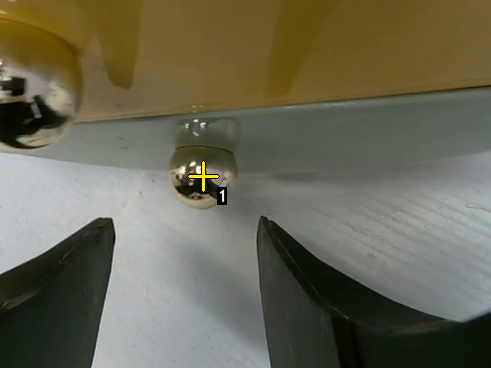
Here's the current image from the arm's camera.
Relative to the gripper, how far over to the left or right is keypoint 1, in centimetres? right by 0.6 centimeters
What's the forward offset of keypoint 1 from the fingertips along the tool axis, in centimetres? 0.6 centimeters
